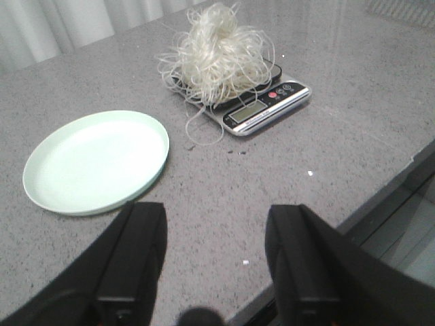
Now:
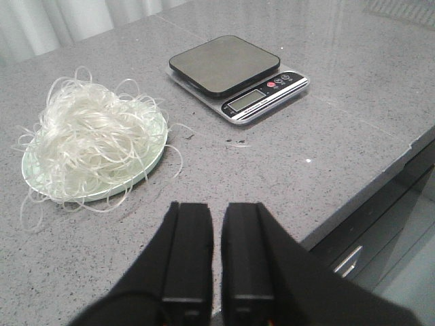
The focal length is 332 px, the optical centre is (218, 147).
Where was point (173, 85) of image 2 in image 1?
[174, 95]
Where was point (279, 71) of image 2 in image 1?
[281, 81]
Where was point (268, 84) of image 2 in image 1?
[269, 95]
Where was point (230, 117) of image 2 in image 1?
[232, 129]
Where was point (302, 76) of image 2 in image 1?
[303, 86]
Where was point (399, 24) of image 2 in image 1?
[400, 31]
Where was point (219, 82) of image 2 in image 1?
[221, 92]
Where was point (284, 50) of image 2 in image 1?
[285, 58]
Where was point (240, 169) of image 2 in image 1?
[242, 182]
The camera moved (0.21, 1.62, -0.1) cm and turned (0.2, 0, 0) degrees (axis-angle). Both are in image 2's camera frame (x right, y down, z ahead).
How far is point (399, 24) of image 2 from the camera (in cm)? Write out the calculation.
In image 1: (400, 31)
Lens distortion: small
With the camera's turn undone = (400, 31) rotated by (-0.2, 0, 0) degrees = (400, 32)
Parallax in y = 32 - 24 = 8 px, too small to triangulate
Depth ≈ 63.5 cm
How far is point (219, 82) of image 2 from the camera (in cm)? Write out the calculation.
In image 1: (221, 92)
Lens distortion: small
With the camera's turn undone = (221, 92) rotated by (-0.2, 0, 0) degrees = (221, 93)
Parallax in y = 93 - 82 = 11 px
Pixels from centre = 93 - 147 = -54 px
Depth = (focal length × move down - pixels from centre × move ahead) / parallax = (332 × 1.62 - (-54) × (-0.1)) / 11 = (537.84 - 5.4) / 11 = 532.44 / 11 = 48.4 cm
